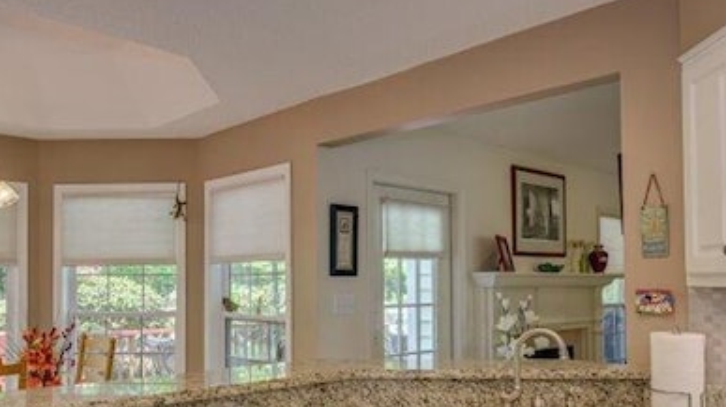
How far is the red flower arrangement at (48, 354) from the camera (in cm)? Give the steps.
Edge pixels: (51, 326), (51, 386)
True size ≈ 27.7 cm
Apparent size = 386 - 326 = 60 px
Focal length ≈ 640 px
Distance from the camera = focal length · true size / apparent size = 640 · 27.7 / 60 = 295.5 cm
